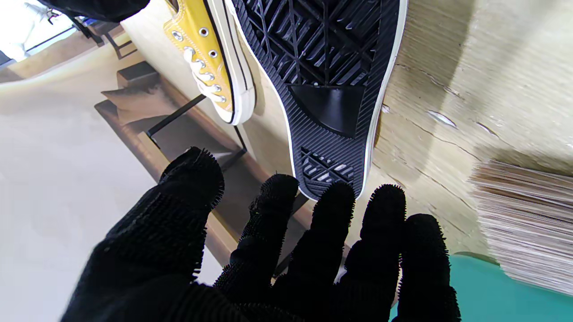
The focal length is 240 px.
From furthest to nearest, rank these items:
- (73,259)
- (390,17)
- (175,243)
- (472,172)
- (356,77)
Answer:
(73,259), (472,172), (356,77), (390,17), (175,243)

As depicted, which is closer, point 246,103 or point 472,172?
point 472,172

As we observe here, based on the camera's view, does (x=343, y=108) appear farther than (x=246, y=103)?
No

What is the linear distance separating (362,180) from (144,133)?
0.647 meters

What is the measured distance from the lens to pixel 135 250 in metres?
0.060

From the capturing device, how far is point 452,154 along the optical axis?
16.3 centimetres

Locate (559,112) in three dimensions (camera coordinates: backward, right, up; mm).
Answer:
(-105, 123, 26)

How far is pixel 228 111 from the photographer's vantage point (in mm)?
359

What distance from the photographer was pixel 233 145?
634 millimetres

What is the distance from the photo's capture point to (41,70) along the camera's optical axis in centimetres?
78.4

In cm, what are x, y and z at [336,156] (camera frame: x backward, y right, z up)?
(-17.5, 4.0, 1.0)

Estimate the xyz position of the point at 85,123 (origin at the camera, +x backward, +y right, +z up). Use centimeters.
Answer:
(-68.0, -54.5, 13.4)

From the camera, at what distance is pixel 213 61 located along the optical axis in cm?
28.0

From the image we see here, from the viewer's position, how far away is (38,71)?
78.2cm

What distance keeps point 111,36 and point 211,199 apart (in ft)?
3.558

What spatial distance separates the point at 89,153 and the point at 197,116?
29.1cm

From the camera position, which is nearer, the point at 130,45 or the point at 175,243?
the point at 175,243

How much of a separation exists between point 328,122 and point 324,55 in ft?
0.138

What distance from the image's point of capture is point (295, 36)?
0.124 metres

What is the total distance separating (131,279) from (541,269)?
0.229 meters

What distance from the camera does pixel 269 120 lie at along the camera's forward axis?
37.5 cm

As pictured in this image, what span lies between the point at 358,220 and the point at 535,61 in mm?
270

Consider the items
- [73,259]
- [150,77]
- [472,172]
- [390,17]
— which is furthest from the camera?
[150,77]
